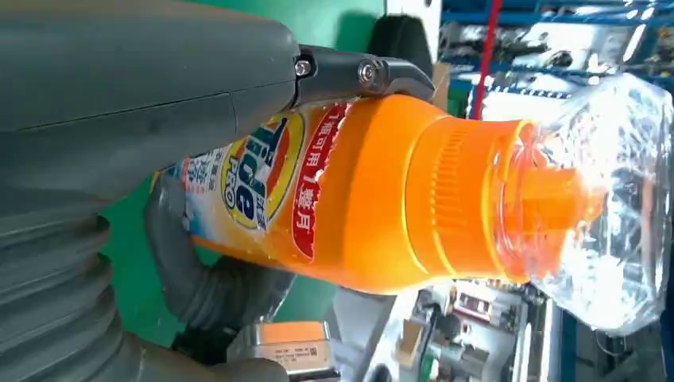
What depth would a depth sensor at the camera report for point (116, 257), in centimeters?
31.9
